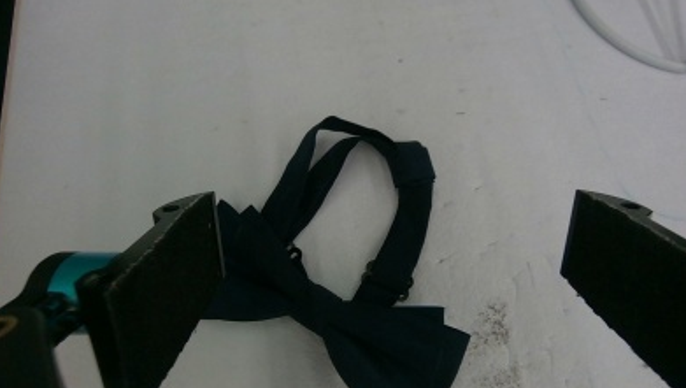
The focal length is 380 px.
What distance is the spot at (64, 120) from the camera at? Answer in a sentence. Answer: The camera sees the spot at (64, 120) at a depth of 18.7 cm.
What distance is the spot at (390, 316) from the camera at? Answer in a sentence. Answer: The camera sees the spot at (390, 316) at a depth of 15.2 cm.
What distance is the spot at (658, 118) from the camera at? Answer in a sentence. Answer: The camera sees the spot at (658, 118) at a depth of 21.4 cm.
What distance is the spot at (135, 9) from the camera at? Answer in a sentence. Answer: The camera sees the spot at (135, 9) at a depth of 20.9 cm.
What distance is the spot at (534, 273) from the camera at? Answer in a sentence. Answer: The camera sees the spot at (534, 273) at a depth of 18.0 cm.
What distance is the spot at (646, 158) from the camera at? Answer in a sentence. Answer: The camera sees the spot at (646, 158) at a depth of 20.5 cm.
